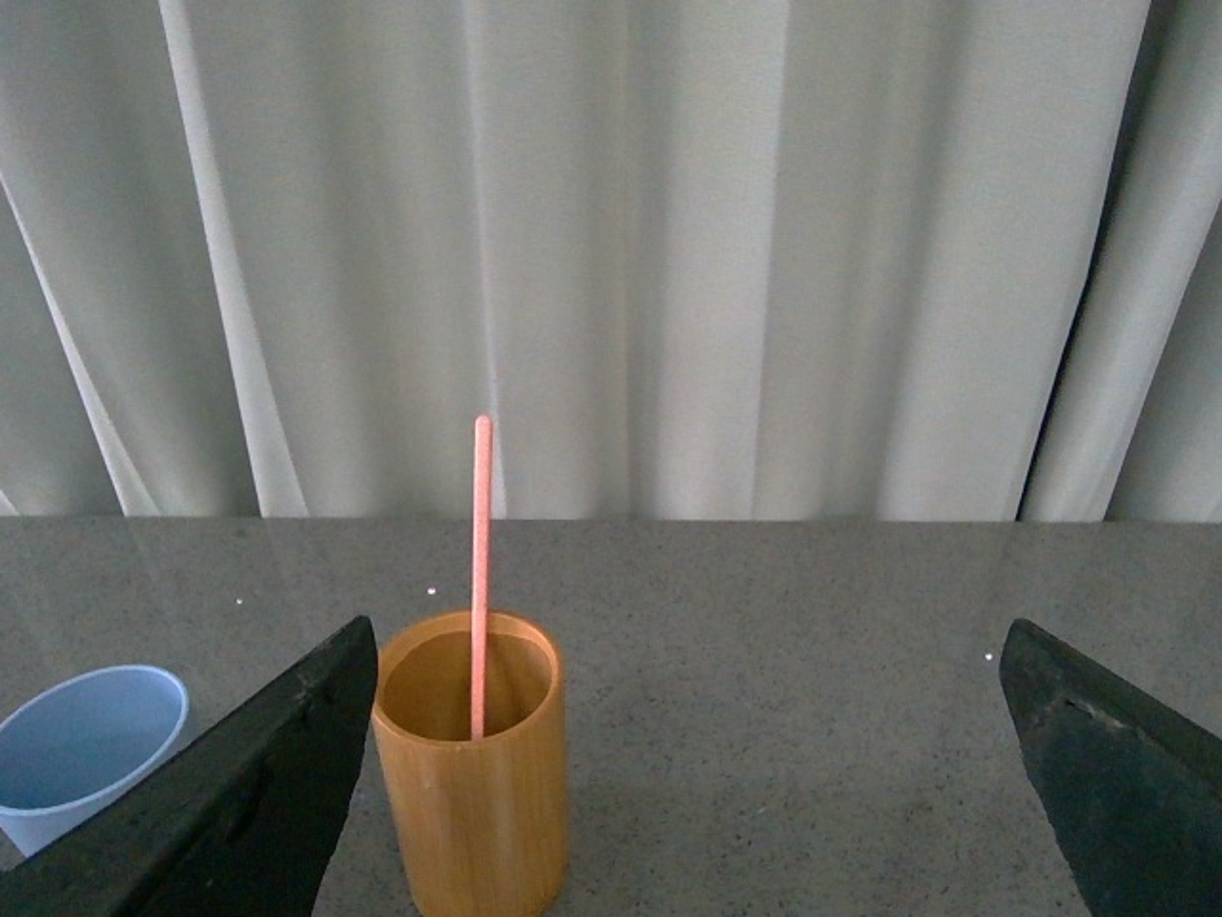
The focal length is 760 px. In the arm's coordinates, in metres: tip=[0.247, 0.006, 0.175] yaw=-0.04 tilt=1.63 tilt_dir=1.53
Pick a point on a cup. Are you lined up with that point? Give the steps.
Cup: at (478, 807)
Where the gripper would land if lowered vertically: below the image
Offset right in the image ≈ -0.065 m
Offset up in the image ≈ 0.130 m
Image right, in the arm's axes = (cos(yaw), sin(yaw)) = (cos(-0.04), sin(-0.04)) = (0.999, -0.040)
Image up, in the arm's axes = (-sin(yaw), cos(yaw)) = (0.040, 0.999)
Move = offset right · image right + offset up · image up = -0.065 · (0.999, -0.040) + 0.130 · (0.040, 0.999) = (-0.060, 0.132) m
New position = tip + move = (0.247, 0.006) + (-0.060, 0.132) = (0.187, 0.138) m
Length of the move = √((-0.060)² + 0.132²) = 0.145 m
Lined up (within 0.02 m)? 0.145 ≥ 0.02, so no
